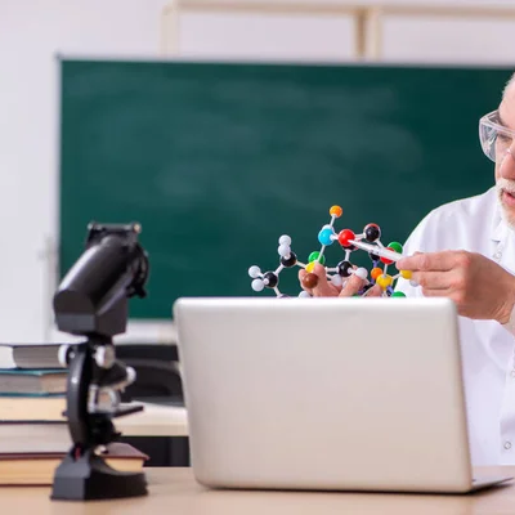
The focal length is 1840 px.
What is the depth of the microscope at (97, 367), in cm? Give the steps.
Opposite edges: (100, 224), (98, 500)
Actual size ≈ 33.4 cm
Size in pixels = sqrt((100 - 98)^2 + (500 - 224)^2) = 276 px
Distance = focal length * actual size / size in pixels = 1840 * 33.4 / 276 = 222.7 cm
